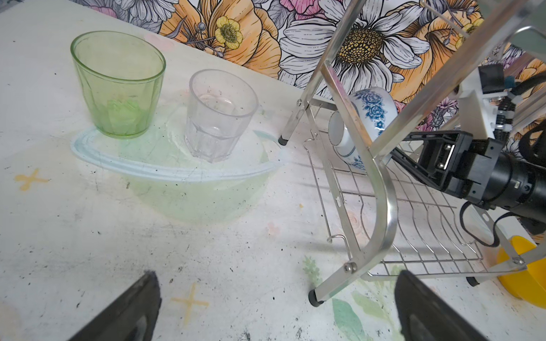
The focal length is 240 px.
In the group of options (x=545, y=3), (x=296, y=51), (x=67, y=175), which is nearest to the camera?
(x=545, y=3)

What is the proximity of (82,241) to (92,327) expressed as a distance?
19.6cm

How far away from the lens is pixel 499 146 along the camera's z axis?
23.9 centimetres

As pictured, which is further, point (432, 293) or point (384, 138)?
point (384, 138)

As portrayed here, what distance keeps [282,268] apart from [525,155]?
301 mm

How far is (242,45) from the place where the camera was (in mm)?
508

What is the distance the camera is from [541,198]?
0.252 metres

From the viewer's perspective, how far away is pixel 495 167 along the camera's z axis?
0.839 ft

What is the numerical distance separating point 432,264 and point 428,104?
1.055ft

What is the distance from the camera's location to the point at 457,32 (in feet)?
1.662

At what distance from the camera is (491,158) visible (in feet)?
0.790

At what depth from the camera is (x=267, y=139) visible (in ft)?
1.323

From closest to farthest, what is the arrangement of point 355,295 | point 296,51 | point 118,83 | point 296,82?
point 118,83, point 355,295, point 296,51, point 296,82

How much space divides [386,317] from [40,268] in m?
0.352

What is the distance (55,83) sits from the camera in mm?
302

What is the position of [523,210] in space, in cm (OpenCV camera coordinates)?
(27.9, 4.1, 26.4)

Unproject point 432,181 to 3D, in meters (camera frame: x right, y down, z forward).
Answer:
(0.185, 0.011, 0.275)

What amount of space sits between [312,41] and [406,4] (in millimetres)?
200

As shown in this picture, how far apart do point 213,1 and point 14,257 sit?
0.451 meters

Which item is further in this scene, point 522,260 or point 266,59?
point 266,59

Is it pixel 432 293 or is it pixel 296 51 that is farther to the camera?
pixel 296 51

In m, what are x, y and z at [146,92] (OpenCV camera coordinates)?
(-0.135, -0.078, 0.252)

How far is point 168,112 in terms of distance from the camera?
1.152 ft
